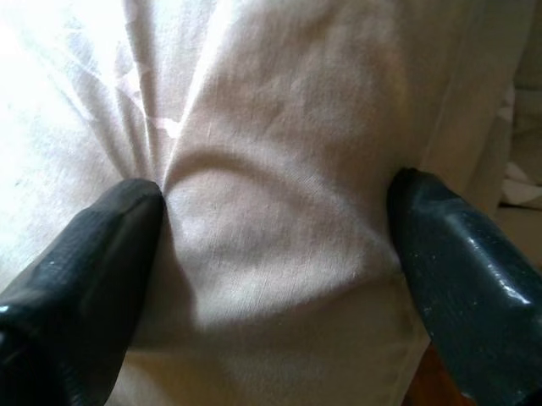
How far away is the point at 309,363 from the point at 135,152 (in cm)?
7.5

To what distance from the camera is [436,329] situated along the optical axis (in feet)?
0.246

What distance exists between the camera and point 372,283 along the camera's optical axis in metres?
0.087

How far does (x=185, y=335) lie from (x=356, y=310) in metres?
0.044

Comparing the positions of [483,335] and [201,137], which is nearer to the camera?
[483,335]

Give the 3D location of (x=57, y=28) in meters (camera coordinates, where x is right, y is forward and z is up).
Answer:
(-0.061, 0.099, 0.050)

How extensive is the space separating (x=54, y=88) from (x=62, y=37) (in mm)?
15

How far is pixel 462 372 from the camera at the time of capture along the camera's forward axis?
0.065 metres

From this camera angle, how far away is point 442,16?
84mm

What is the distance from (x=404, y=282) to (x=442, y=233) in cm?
2.5

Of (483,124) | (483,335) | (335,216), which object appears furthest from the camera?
(483,124)

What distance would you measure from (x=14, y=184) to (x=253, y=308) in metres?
0.077

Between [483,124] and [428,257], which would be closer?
[428,257]

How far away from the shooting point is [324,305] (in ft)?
0.277

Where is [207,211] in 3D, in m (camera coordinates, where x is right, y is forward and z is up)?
(-0.015, 0.087, -0.003)

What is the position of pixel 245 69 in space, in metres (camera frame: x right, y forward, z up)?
(-0.005, 0.080, 0.031)

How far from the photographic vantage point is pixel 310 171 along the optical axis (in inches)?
3.19

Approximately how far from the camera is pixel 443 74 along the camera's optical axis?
90 millimetres

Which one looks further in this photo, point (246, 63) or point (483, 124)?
point (483, 124)

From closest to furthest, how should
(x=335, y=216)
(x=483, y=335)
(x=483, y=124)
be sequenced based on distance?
(x=483, y=335) < (x=335, y=216) < (x=483, y=124)

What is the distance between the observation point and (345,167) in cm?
8.2

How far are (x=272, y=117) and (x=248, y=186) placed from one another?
0.058ft

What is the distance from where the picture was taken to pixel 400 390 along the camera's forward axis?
99 mm
